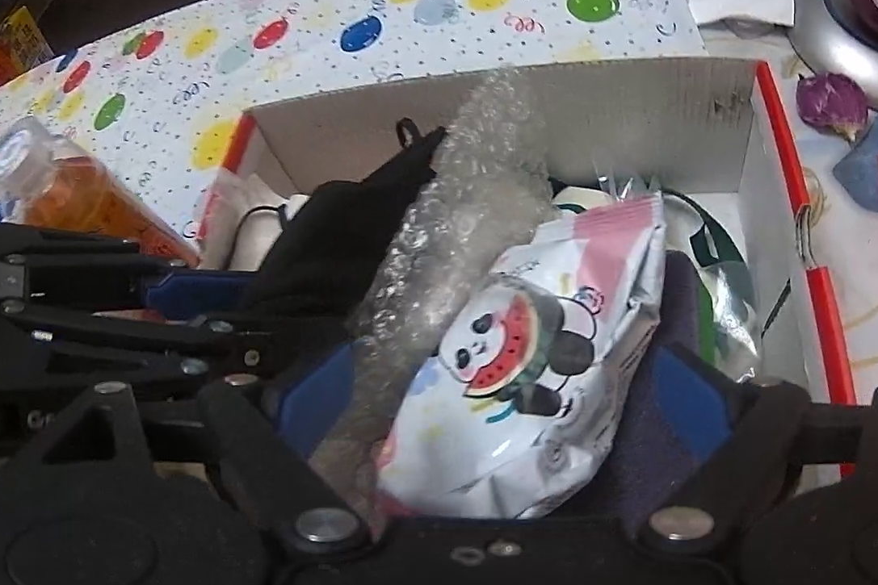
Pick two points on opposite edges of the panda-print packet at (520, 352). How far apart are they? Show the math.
Real size ≈ 6.2 cm
Endpoints: (451, 324), (625, 397)
Size in pixels = √((625 − 451)² + (397 − 324)²) = 189 px
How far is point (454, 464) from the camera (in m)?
0.170
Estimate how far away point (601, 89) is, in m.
0.284
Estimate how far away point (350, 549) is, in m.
0.056
